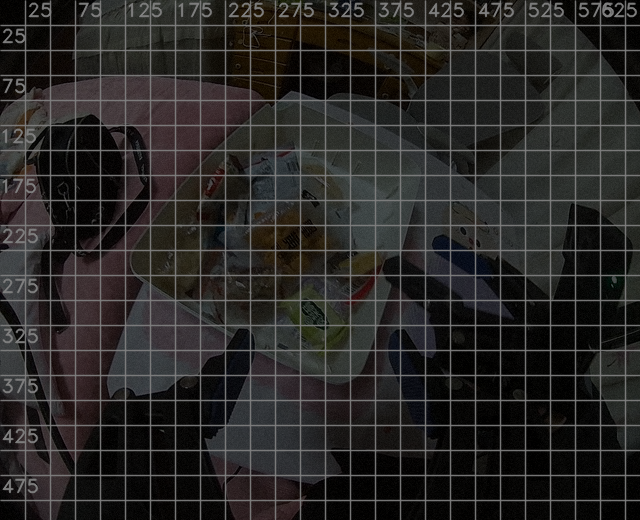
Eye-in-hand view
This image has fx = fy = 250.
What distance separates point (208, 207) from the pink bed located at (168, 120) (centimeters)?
Approximately 51.0 centimeters.
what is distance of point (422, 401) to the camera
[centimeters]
Roughly 7.4 centimeters.
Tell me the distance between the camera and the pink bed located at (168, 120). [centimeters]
49.1 centimeters from the camera.
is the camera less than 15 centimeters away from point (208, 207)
no
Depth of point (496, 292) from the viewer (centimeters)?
Looks like 16.2 centimeters.
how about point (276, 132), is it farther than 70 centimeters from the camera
no
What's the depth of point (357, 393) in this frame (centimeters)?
Close to 28.0 centimeters.
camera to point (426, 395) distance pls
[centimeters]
It's roughly 7.3 centimeters from the lens.
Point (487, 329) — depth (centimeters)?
Roughly 10.4 centimeters.
